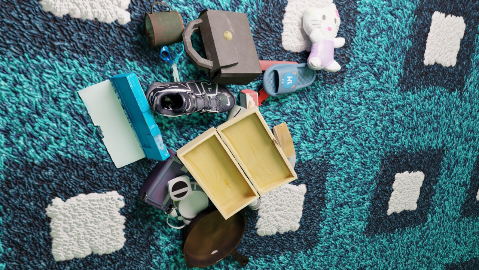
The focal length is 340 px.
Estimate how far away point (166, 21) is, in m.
0.83
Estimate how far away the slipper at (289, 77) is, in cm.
107.6
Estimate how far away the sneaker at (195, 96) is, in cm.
91.2
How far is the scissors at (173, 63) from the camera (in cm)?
93.0
